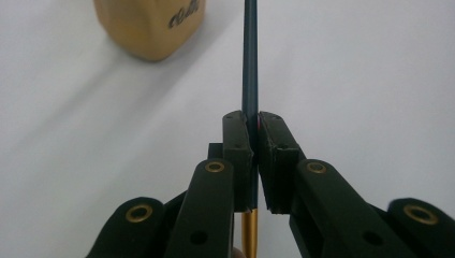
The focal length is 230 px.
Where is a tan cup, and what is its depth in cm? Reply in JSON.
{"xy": [151, 25], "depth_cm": 14.9}
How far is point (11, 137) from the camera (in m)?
0.16
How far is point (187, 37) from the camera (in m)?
0.18
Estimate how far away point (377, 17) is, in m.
0.21
